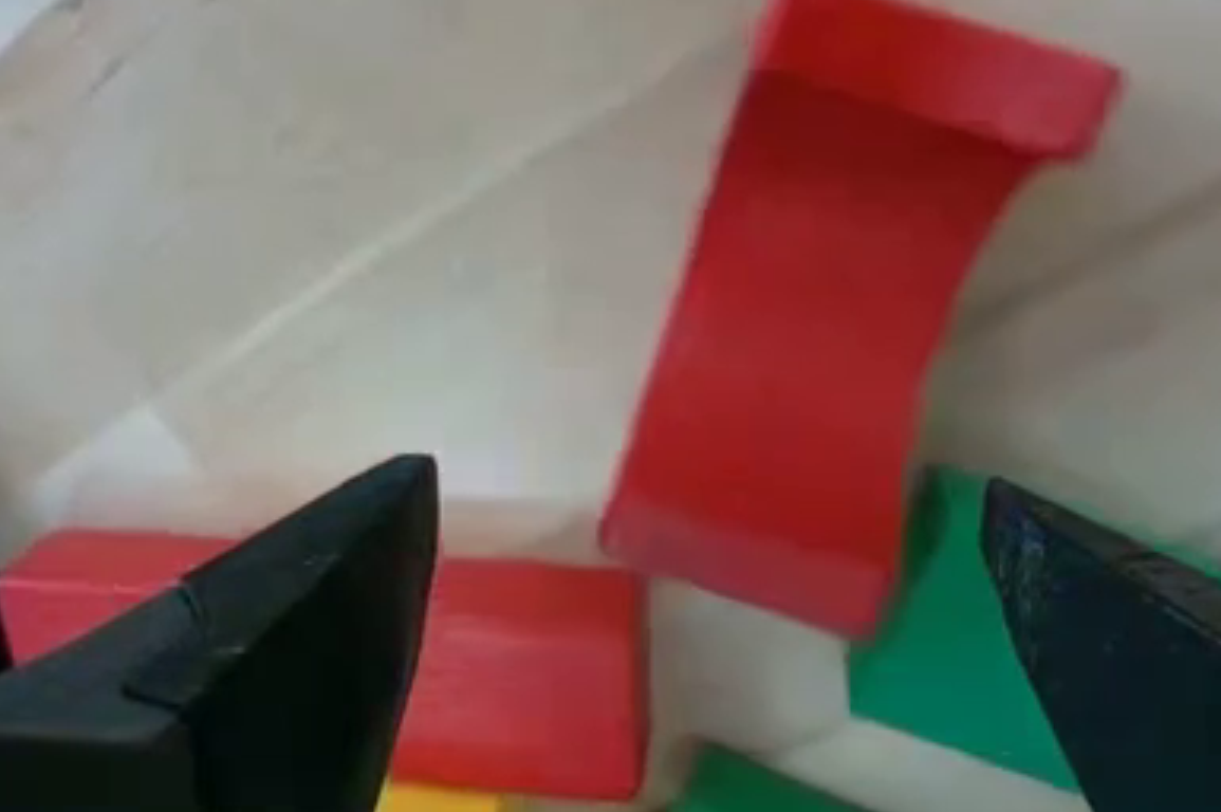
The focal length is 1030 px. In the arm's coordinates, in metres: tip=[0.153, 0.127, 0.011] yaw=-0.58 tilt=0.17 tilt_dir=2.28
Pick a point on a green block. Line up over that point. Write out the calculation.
Green block: pixel (978, 661)
Spot straight below the gripper: (700, 500)
Offset right in the image ≈ 0.035 m
Offset up in the image ≈ -0.027 m
Image right, in the arm's axes = (cos(yaw), sin(yaw)) = (cos(-0.58), sin(-0.58)) = (0.836, -0.548)
Image up, in the arm's axes = (-sin(yaw), cos(yaw)) = (0.548, 0.836)
Move = offset right × image right + offset up × image up = 0.035 × (0.836, -0.548) + (-0.027) × (0.548, 0.836) = (0.014, -0.042) m
New position = tip + move = (0.153, 0.127) + (0.014, -0.042) = (0.167, 0.085) m
Length of the move = √(0.014² + (-0.042)²) = 0.044 m
Lined up already (within 0.02 m)? 0.044 ≥ 0.02, so no
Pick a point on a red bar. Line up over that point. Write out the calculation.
Red bar: pixel (835, 344)
Spot straight below the gripper: (700, 500)
Offset right in the image ≈ 0.014 m
Offset up in the image ≈ 0.017 m
Image right, in the arm's axes = (cos(yaw), sin(yaw)) = (cos(-0.58), sin(-0.58)) = (0.836, -0.548)
Image up, in the arm's axes = (-sin(yaw), cos(yaw)) = (0.548, 0.836)
Move = offset right × image right + offset up × image up = 0.014 × (0.836, -0.548) + 0.017 × (0.548, 0.836) = (0.021, 0.007) m
New position = tip + move = (0.153, 0.127) + (0.021, 0.007) = (0.174, 0.134) m
Length of the move = √(0.021² + 0.007²) = 0.022 m
Lined up already (within 0.02 m)? 0.022 ≥ 0.02, so no
